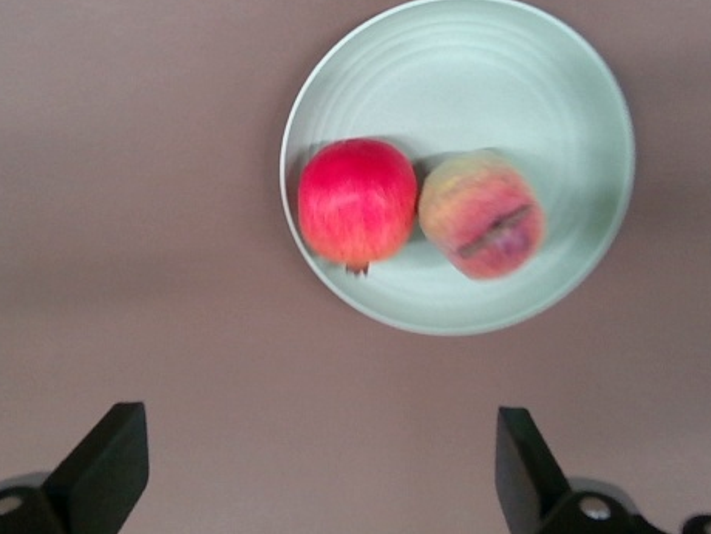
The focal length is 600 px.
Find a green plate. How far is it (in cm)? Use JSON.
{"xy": [441, 76], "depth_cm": 38.8}
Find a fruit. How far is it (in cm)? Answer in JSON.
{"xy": [357, 188], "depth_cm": 34.8}
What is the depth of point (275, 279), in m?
0.435
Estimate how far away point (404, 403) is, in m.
0.462
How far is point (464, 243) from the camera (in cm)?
36.3
